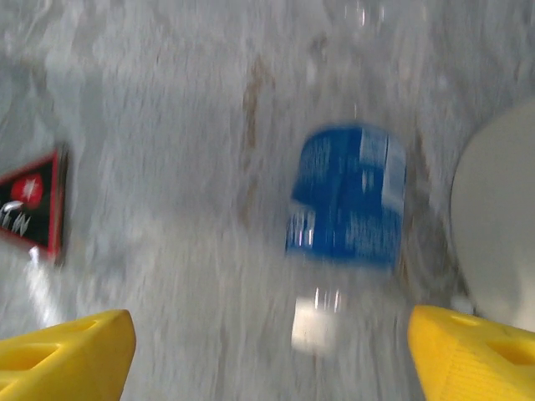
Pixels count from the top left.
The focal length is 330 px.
Q1. Closer to the TCP: the bin near (497,225) or the blue-labelled bottle near (347,200)?
A1. The blue-labelled bottle.

